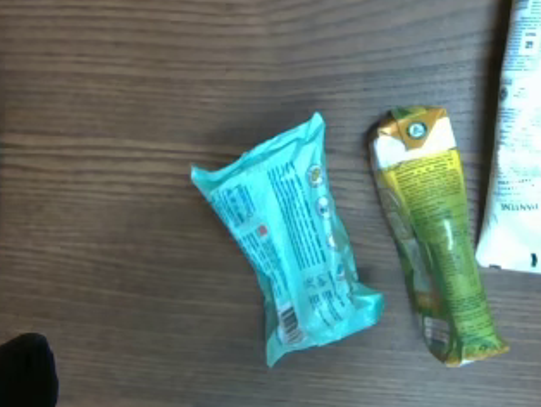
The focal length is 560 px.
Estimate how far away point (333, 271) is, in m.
0.31
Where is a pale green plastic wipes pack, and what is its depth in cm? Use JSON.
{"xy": [269, 195], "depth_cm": 31.6}
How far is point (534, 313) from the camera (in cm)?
34.4
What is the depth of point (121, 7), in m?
0.35
